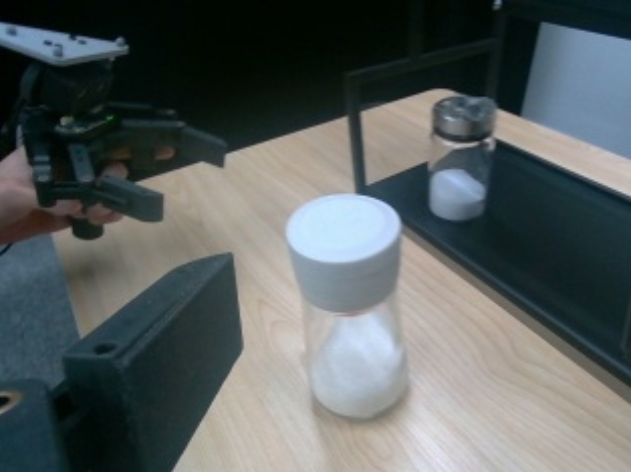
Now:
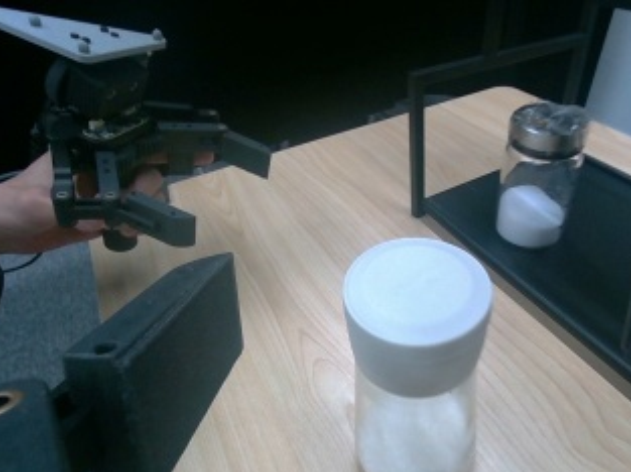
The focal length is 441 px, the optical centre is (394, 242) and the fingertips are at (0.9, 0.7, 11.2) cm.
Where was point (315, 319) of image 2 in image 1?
[272, 290]
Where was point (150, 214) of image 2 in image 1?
[122, 193]
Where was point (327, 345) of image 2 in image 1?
[283, 310]
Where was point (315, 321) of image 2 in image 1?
[272, 292]
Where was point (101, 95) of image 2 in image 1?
[73, 94]
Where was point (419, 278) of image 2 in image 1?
[344, 219]
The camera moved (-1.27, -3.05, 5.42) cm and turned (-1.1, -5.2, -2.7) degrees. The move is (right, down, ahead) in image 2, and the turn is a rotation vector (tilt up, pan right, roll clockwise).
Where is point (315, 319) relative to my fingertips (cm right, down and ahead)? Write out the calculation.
Same point in image 1: (272, 290)
Lens distortion: small
Corrected for the turn = (272, 290) rotated by (1.1, 5.2, 2.7) degrees = (312, 276)
Disparity in y = 276 - 319 = -43 px
Pixels from centre = 276 - 242 = 34 px
Depth = (focal length * move down - pixels from centre * move ahead) / disparity = (441 * (-3.05) - 34 * 5.42) / (-43) = (-1345.05 - 184.28) / (-43) = -1529.33 / (-43) = 35.6 cm
Right of the camera = (x - centre x) * depth / focal length = (315 - 394) * 35.6 / 441 = -6.4 cm
Down from the camera = (y - centre y) * depth / focal length = (319 - 242) * 35.6 / 441 = 6.2 cm
Offset = (right, down, depth) - fingertips = (-6.4, 6.2, 35.6) - (0.9, 0.7, 11.2) = (-7.3, 5.5, 24.4) cm
Between the fingers? no
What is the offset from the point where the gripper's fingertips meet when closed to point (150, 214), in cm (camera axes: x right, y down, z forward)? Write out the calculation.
Same point in image 1: (122, 193)
Lens distortion: small
Corrected for the turn = (122, 193) rotated by (1.1, 5.2, 2.7) degrees = (176, 176)
Disparity in y = 176 - 214 = -38 px
Pixels from centre = 176 - 242 = -66 px
Depth = (focal length * move down - pixels from centre * move ahead) / disparity = (441 * (-3.05) - (-66) * 5.42) / (-38) = (-1345.05 - (-357.72)) / (-38) = -987.33 / (-38) = 26.0 cm
Right of the camera ~ -14.5 cm
Down from the camera ~ -1.6 cm
Offset = (right, down, depth) - fingertips = (-14.5, -1.6, 26.0) - (0.9, 0.7, 11.2) = (-15.4, -2.3, 14.8) cm
Between the fingers? no
